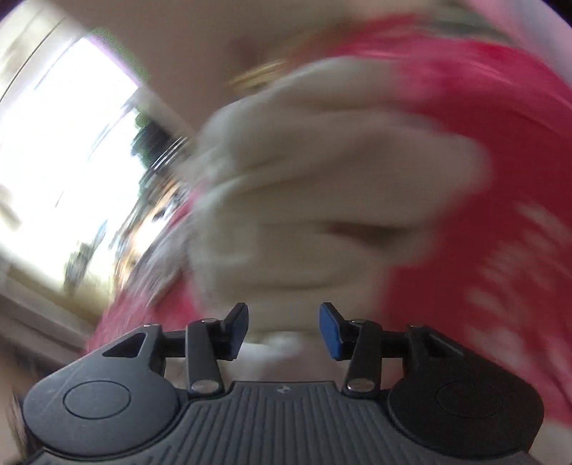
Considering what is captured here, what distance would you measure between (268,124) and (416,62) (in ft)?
1.537

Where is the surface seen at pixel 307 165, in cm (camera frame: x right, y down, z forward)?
(1.8, -6.3, 20.8)

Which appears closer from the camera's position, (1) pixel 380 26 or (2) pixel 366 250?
(2) pixel 366 250

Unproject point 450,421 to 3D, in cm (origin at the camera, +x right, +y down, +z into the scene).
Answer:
(3.5, 3.7, 3.9)

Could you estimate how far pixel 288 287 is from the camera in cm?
23.5

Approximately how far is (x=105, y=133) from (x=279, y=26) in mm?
1991

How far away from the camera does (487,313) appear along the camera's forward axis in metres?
0.158

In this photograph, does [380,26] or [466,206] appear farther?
[380,26]

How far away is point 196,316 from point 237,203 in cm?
23.4

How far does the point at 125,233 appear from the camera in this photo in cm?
256.1

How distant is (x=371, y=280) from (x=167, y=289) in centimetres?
39.3

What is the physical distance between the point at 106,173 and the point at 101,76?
3.404ft

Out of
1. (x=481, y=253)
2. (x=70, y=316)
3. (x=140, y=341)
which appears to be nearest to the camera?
(x=140, y=341)

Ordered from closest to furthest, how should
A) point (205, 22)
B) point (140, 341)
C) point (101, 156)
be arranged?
point (140, 341) → point (205, 22) → point (101, 156)

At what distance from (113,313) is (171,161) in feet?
4.713

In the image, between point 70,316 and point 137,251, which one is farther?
point 137,251

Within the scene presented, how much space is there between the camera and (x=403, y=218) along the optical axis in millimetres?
216

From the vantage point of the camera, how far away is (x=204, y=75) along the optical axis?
1196 mm

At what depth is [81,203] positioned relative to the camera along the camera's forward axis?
2.271 m

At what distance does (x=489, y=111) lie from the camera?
248mm

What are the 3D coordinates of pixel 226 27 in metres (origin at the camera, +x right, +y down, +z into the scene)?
(-0.318, -1.196, 1.083)

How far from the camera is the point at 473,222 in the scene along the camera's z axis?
0.201 meters

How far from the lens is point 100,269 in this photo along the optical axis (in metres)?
2.082
